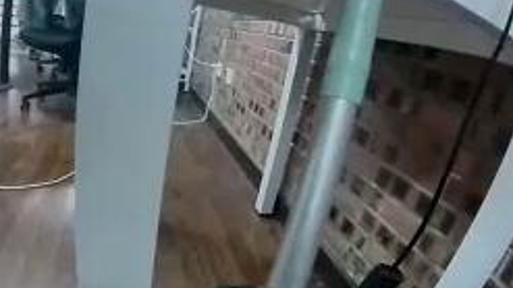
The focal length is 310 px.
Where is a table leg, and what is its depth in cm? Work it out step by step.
Position in the image: (131, 71)
Edges: (84, 42), (182, 59)
Size in pixels = √((182 - 84)² + (59 - 42)²) = 99 px
Physical size ≈ 4.8 cm
Depth = focal length · physical size / size in pixels = 310 · 4.8 / 99 = 15.0 cm
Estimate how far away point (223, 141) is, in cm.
181.6
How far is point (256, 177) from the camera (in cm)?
135.9
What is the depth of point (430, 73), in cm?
59.3
